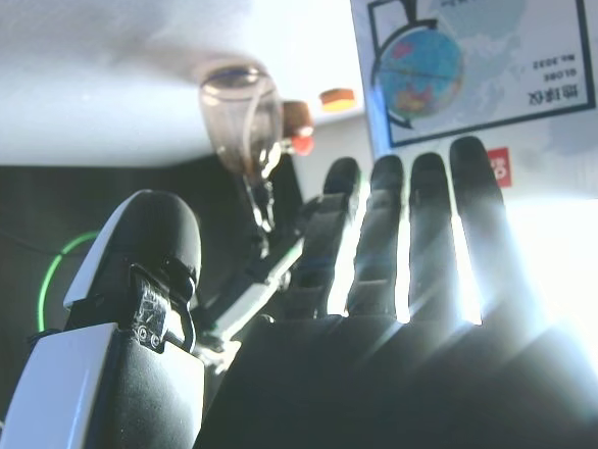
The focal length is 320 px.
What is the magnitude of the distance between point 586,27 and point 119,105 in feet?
1.20

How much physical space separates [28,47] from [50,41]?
0.047ft

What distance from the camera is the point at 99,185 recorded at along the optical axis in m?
0.61

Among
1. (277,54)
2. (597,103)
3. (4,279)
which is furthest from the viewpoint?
(4,279)

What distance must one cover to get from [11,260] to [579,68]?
679 millimetres

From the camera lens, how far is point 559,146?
0.536ft

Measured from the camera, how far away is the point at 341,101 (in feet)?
1.31

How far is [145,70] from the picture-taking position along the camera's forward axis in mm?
251

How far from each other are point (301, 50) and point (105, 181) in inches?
20.05

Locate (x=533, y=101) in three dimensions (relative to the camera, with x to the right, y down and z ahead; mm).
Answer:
(131, -69, 165)

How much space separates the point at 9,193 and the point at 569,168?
2.159 ft

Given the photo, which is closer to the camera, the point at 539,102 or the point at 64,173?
the point at 539,102

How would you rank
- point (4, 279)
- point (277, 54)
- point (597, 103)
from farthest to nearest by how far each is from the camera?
1. point (4, 279)
2. point (277, 54)
3. point (597, 103)

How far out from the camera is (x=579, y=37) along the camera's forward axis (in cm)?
15.2

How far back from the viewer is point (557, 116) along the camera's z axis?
161mm

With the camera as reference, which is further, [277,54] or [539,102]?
[277,54]

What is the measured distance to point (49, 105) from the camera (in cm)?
28.3

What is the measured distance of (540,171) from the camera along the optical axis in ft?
0.55

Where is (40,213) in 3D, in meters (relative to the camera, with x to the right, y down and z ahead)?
(-0.405, -0.017, 0.524)

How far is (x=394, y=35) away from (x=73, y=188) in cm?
58.7

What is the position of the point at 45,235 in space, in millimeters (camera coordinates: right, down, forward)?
(-401, 17, 529)

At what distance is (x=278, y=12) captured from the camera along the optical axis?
0.20 m

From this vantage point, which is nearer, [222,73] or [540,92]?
[540,92]
